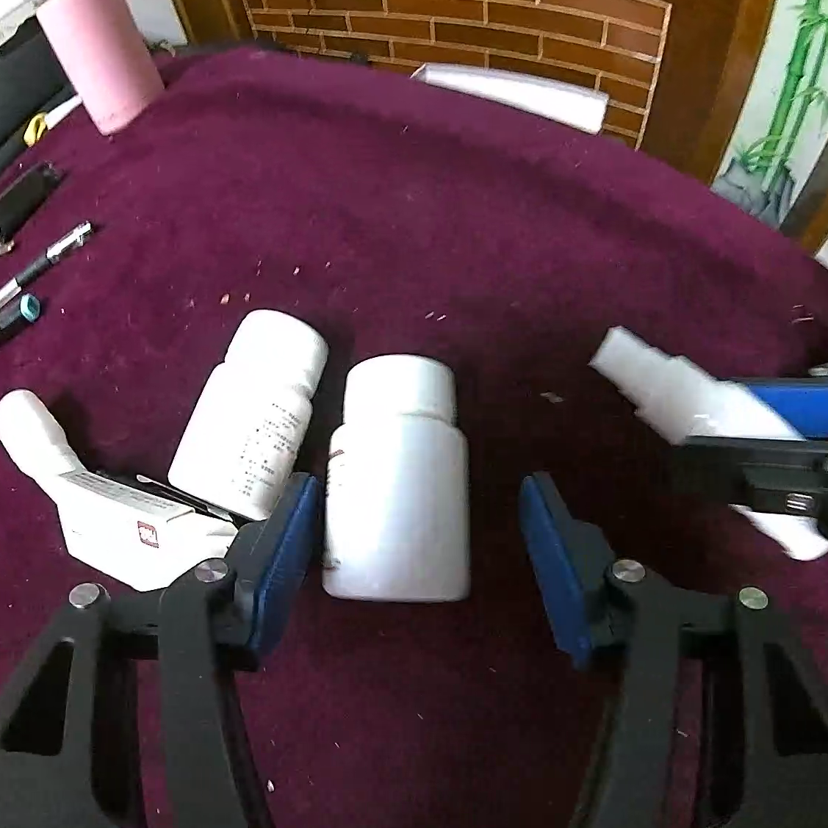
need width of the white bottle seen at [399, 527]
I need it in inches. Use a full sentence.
Side to side, the width of the white bottle seen at [399, 527] is about 1.4 in.
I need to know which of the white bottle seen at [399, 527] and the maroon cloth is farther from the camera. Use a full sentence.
Out of the white bottle seen at [399, 527] and the maroon cloth, the one further from the camera is the maroon cloth.
